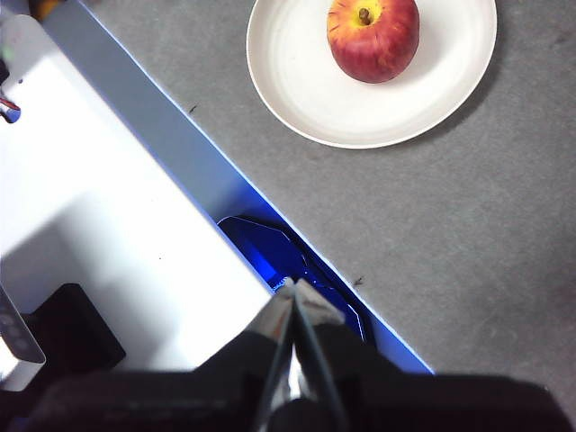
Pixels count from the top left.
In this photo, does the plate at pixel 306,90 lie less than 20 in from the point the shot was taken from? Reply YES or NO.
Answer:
YES
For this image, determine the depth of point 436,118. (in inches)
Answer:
12.4 in
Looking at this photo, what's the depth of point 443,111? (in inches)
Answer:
12.5 in
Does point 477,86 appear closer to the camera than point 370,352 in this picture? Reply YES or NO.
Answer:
NO
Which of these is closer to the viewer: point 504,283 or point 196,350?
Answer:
point 504,283
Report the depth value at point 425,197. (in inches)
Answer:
12.8 in
